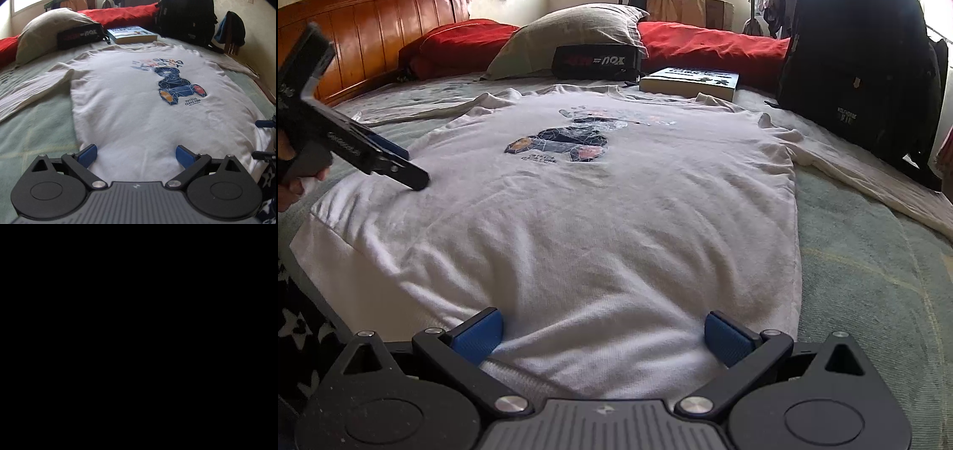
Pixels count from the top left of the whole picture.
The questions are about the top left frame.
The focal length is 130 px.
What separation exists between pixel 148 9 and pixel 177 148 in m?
0.933

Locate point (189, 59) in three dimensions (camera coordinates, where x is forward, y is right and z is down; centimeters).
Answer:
(35.4, 16.8, -18.1)

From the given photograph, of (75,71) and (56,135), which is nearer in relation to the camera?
(56,135)

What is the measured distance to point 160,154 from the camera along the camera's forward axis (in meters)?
0.145

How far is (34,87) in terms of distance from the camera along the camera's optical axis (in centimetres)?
22.8

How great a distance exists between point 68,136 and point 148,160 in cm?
10.9

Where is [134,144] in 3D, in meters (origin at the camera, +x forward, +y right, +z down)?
(0.152, -0.003, 0.033)

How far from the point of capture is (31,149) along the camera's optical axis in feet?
0.433

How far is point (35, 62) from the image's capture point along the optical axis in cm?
35.5

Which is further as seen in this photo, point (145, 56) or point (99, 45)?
point (99, 45)

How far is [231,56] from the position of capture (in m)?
0.949

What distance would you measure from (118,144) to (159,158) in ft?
0.167

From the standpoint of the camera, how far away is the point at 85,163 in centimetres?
11.0

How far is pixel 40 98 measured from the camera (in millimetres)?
202

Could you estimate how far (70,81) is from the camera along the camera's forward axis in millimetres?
226

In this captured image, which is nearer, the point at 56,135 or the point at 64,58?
the point at 56,135

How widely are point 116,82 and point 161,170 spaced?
0.176 m
